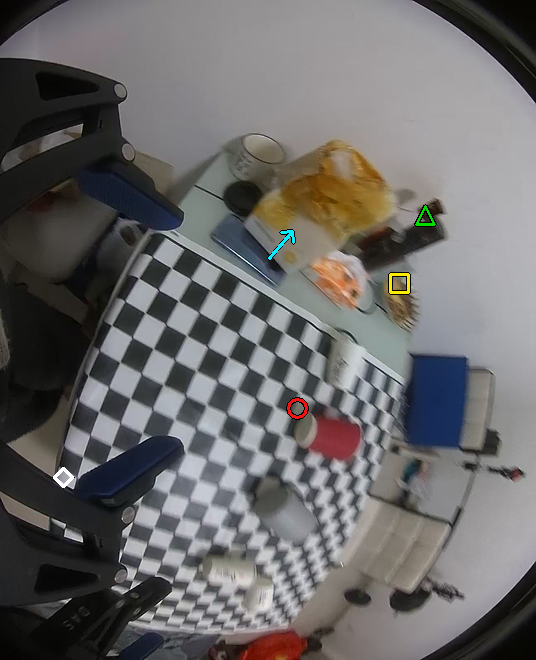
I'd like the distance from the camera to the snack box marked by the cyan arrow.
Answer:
0.406 m
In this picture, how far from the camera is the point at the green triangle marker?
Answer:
0.377 m
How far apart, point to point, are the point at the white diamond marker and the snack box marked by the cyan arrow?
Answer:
0.581 m
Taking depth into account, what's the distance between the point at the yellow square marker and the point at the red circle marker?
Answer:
0.486 m
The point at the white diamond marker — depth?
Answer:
0.280 m
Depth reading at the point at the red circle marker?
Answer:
0.473 m
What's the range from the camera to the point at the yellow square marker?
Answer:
0.654 m
